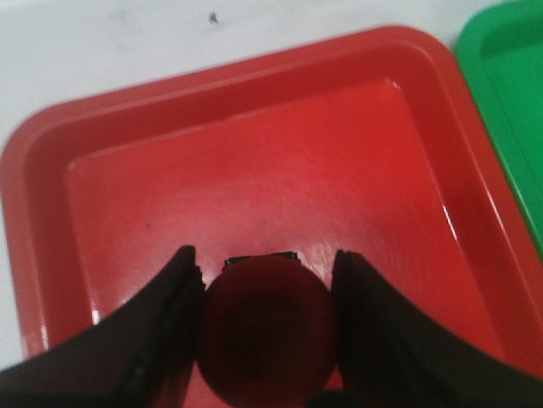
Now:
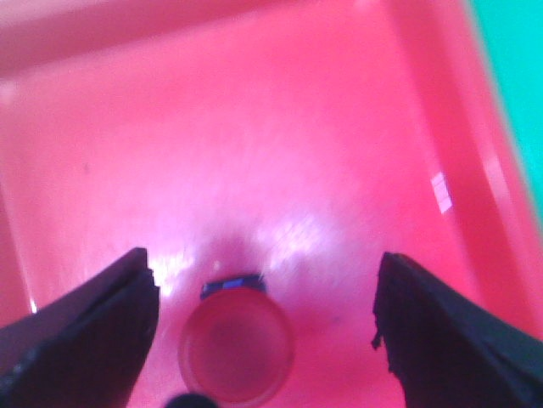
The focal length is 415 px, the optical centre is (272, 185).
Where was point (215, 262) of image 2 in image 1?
hidden
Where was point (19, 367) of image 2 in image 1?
on the gripper
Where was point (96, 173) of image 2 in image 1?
[158, 227]
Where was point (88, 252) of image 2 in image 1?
hidden
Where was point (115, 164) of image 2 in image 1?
[175, 219]
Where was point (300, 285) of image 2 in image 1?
hidden
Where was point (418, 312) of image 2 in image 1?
on the gripper
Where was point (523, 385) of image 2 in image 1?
on the gripper
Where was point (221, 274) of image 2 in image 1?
hidden
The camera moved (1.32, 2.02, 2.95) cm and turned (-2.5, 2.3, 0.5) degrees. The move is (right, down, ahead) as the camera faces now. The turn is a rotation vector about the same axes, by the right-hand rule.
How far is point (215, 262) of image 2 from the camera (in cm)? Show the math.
Match in image 1: hidden, so can't triangulate
Depth ≈ 20.9 cm
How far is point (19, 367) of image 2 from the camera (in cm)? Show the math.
Match in image 1: it moves with the camera, so can't triangulate
Depth ≈ 5.9 cm
